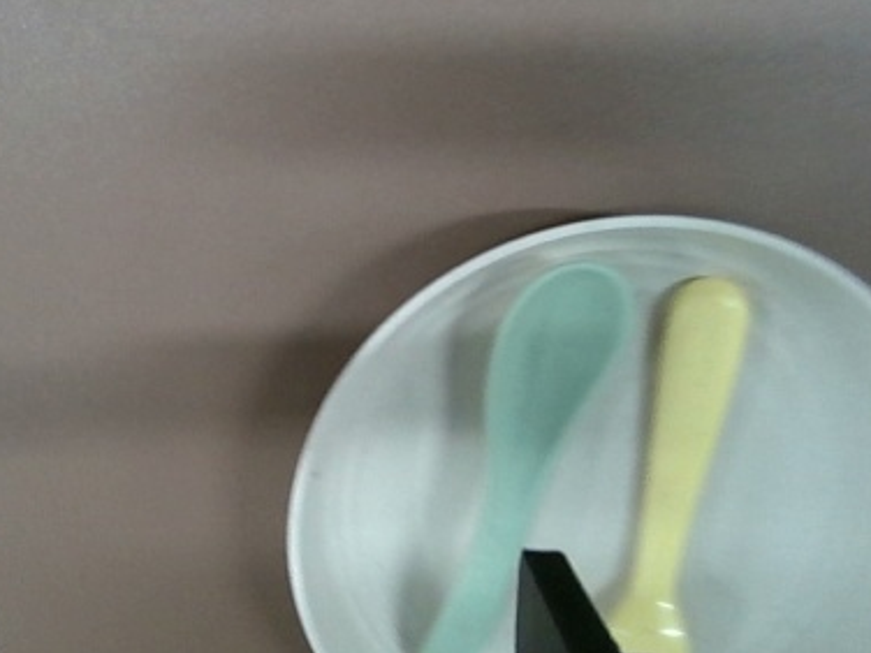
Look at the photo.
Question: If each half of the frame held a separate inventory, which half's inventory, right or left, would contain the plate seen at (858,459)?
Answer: right

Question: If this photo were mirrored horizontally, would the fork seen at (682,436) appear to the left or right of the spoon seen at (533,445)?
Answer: left

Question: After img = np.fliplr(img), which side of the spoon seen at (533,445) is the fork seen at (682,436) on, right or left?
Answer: left

